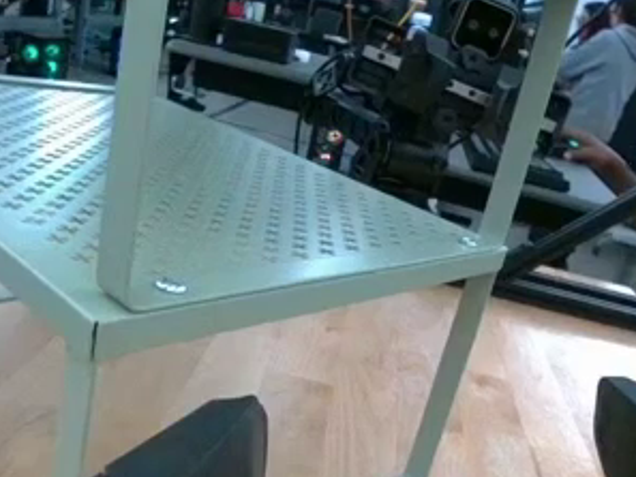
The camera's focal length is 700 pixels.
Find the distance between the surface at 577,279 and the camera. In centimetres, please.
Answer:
Estimated at 84.2 centimetres.
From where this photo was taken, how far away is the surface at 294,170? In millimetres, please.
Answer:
417 millimetres.
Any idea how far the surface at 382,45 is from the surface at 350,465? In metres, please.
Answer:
Approximately 0.372 metres.
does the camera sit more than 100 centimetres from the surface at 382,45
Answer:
No.
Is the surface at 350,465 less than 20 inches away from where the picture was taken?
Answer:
Yes.
